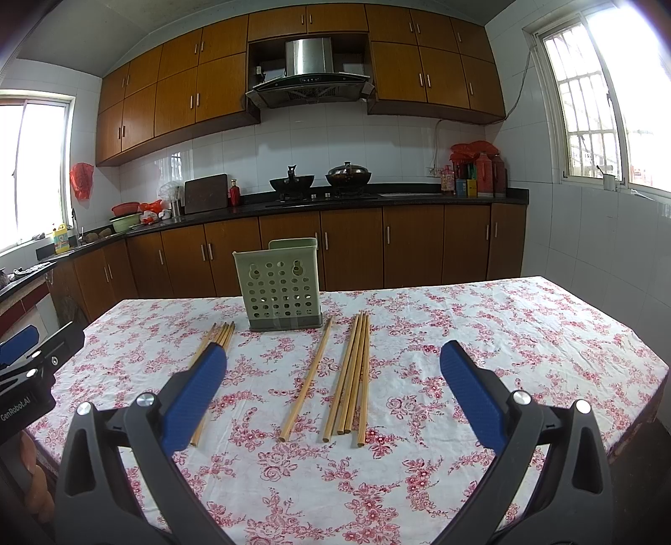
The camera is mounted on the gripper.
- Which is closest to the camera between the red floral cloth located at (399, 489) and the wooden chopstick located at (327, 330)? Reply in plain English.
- Out of the red floral cloth located at (399, 489) and the wooden chopstick located at (327, 330), closest to the camera is the red floral cloth.
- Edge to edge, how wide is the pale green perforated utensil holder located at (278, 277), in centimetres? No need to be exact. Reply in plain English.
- The real width of the pale green perforated utensil holder located at (278, 277) is roughly 13 cm.
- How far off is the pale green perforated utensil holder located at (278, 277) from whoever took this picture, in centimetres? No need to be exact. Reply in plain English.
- The pale green perforated utensil holder located at (278, 277) sits 39 cm from the camera.
